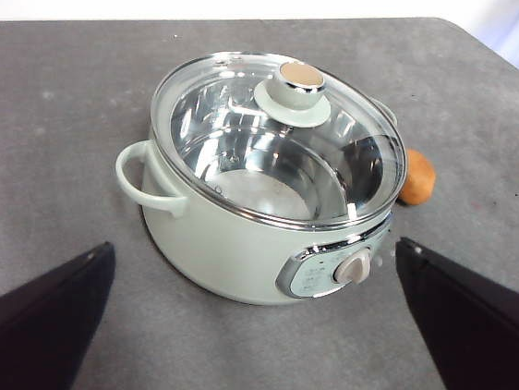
**Distance from the knob at (x=355, y=267) to the pot at (x=274, y=164) in cm? Digits only.**
18.8

**Report the depth value at the orange-brown potato. Use cm. Digits only.**
53.4

**What does the lid measure lengthwise in cm? Digits only.**
23.2

**Depth-wise, the pot or the knob at (x=355, y=267): which comes first?**
knob

**The lid at (x=301, y=165) is how far from the orange-brown potato at (x=416, y=191) in cm? Digits only.**
16.1

